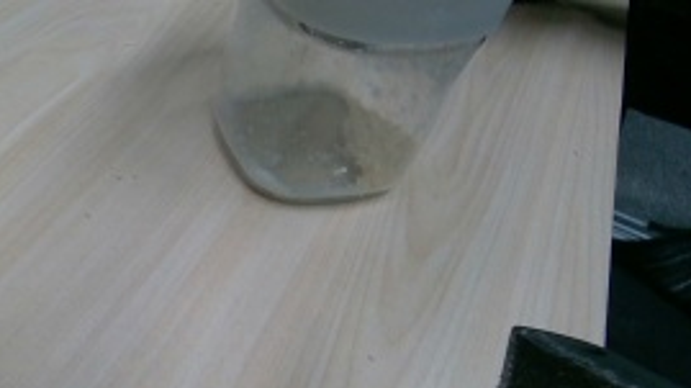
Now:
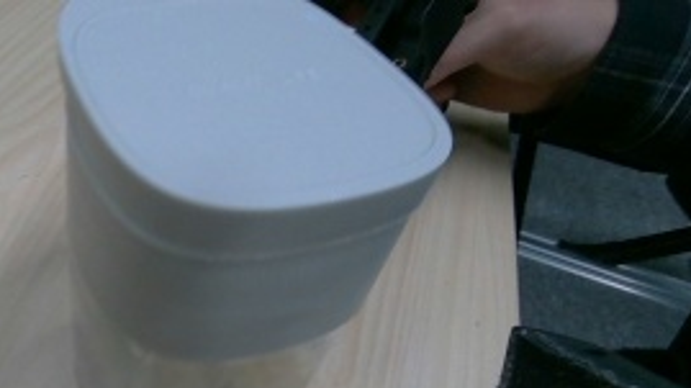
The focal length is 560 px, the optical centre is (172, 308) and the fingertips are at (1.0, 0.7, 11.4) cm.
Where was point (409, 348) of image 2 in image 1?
[509, 159]
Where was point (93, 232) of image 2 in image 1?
out of view
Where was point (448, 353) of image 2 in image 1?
[544, 169]
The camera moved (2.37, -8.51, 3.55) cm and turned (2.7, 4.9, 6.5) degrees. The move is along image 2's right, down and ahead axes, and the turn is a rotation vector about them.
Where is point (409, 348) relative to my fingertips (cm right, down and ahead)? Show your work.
In image 1: (509, 159)
Lens distortion: small
With the camera's turn undone = (509, 159) rotated by (-2.7, -4.9, -6.5) degrees = (427, 160)
Parallax in y = 160 - 348 = -188 px
Pixels from centre = 160 - 308 = -148 px
Depth = (focal length · move down - pixels from centre · move ahead) / parallax = (560 · (-8.51) - (-148) · 3.55) / (-188) = (-4765.6 - (-525.4)) / (-188) = -4240.2 / (-188) = 22.6 cm
Right of the camera = (x - centre x) · depth / focal length = (409 - 172) · 22.6 / 560 = 9.6 cm
Down from the camera = (y - centre y) · depth / focal length = (348 - 308) · 22.6 / 560 = 1.6 cm
Offset = (right, down, depth) - fingertips = (9.6, 1.6, 22.6) - (1.0, 0.7, 11.4) = (8.6, 0.9, 11.2) cm
If I closed now, would that point be between the fingertips? no
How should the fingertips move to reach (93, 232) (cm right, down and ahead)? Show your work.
In image 1: out of view, so can't triangulate
Depth by eye ≈ 12.0 cm
Right of the camera = (x - centre x) · depth / focal length = (93 - 172) · 12.0 / 560 = -1.7 cm
Down from the camera = (y - centre y) · depth / focal length = (232 - 308) · 12.0 / 560 = -1.6 cm
Offset = (right, down, depth) - fingertips = (-1.7, -1.6, 12.0) - (1.0, 0.7, 11.4) = (-2.7, -2.3, 0.6) cm
If I closed now, would that point be between the fingertips? no
